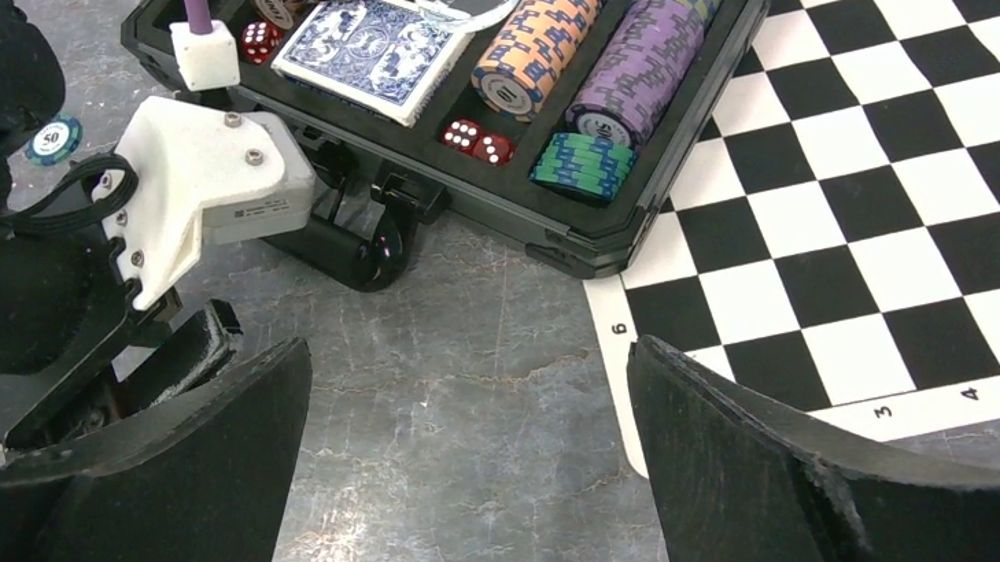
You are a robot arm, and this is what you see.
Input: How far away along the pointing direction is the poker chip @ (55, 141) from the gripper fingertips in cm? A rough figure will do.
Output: 24 centimeters
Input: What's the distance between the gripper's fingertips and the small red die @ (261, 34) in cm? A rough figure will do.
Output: 28 centimeters
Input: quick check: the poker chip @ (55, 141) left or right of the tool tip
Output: left
